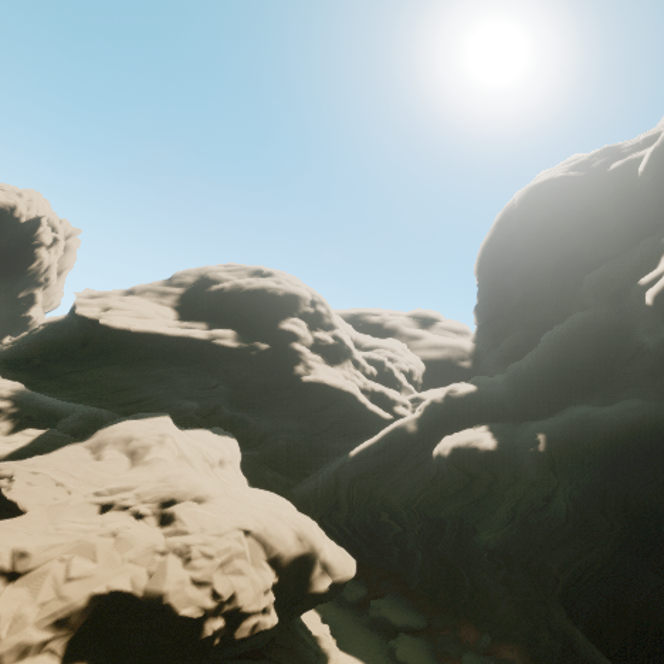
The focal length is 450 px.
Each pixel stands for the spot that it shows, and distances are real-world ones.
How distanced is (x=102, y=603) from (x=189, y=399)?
26.8 metres

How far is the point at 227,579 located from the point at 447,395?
27.6 metres

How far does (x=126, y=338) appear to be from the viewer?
115 feet

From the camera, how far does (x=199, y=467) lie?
2742 cm

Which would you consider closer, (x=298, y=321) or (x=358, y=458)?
(x=358, y=458)

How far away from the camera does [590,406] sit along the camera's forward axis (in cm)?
2760

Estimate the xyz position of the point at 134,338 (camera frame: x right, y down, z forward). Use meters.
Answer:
(-14.26, 0.38, 35.11)

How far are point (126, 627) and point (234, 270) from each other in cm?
3611

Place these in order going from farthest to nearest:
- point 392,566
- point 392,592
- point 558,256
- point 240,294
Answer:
point 558,256 → point 240,294 → point 392,566 → point 392,592

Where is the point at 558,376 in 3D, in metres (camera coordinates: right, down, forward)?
(17.65, 3.45, 33.72)

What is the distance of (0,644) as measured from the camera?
48.6ft

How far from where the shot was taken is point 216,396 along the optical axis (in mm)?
42959

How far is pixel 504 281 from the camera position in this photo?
225 ft

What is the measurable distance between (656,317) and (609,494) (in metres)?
13.7

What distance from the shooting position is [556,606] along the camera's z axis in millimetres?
21070

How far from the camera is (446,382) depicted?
230 ft

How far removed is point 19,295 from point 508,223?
71.4 metres

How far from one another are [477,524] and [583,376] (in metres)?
13.4

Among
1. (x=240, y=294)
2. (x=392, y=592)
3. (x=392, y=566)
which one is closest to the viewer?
(x=392, y=592)

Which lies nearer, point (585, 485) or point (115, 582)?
point (115, 582)

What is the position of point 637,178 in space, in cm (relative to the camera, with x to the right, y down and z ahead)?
(3471, -1743, 4725)

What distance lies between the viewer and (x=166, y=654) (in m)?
16.5

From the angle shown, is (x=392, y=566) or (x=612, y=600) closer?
(x=612, y=600)
